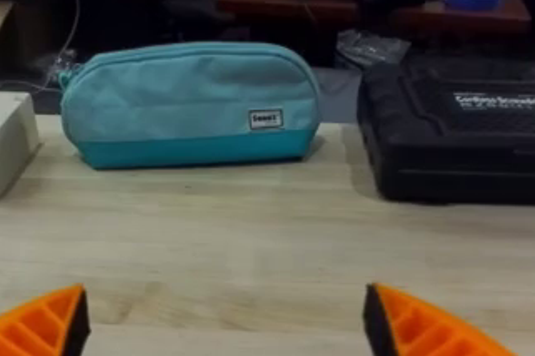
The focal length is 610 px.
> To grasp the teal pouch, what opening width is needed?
106mm.
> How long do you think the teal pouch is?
235mm.
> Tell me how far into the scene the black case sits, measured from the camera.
492mm.
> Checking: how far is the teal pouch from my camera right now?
543mm.
